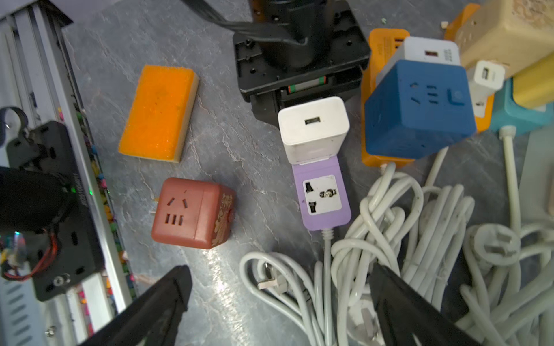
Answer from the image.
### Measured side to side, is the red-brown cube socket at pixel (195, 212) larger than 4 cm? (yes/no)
Yes

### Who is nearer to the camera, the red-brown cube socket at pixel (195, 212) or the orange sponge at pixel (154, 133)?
It looks like the red-brown cube socket is nearer.

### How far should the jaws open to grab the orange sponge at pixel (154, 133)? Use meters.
Roughly 0.073 m.

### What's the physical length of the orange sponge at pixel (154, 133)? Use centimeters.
Around 11.5 cm, longest side.

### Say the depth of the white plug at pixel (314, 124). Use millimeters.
About 153 mm.

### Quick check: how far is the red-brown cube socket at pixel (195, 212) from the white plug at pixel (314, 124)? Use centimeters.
About 12.8 cm, straight-line.

